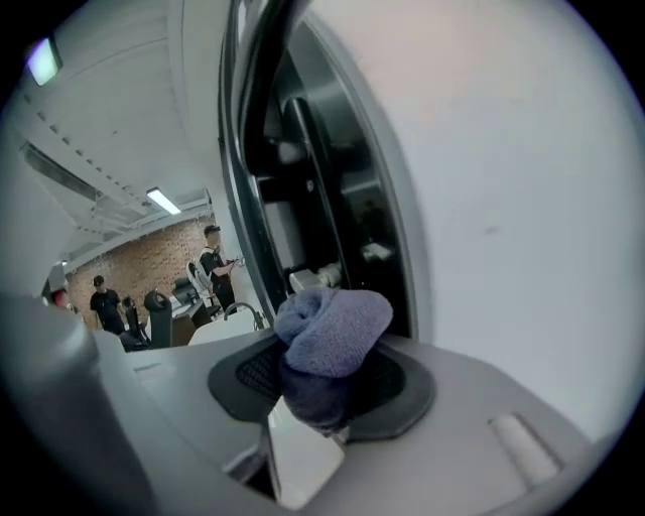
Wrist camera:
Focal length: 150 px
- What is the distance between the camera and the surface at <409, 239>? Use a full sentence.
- From the viewpoint of this photo, the surface at <409, 239> is 0.068 meters away.
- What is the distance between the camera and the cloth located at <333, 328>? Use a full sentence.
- From the viewpoint of this photo, the cloth located at <333, 328> is 0.070 meters away.
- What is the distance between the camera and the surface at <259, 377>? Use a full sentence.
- From the viewpoint of this photo, the surface at <259, 377> is 0.065 meters away.
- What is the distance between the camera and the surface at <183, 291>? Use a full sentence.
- From the viewpoint of this photo, the surface at <183, 291> is 2.046 meters away.
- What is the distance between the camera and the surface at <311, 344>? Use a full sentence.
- From the viewpoint of this photo, the surface at <311, 344> is 0.069 meters away.
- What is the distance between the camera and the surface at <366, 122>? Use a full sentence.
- From the viewpoint of this photo, the surface at <366, 122> is 0.059 meters away.
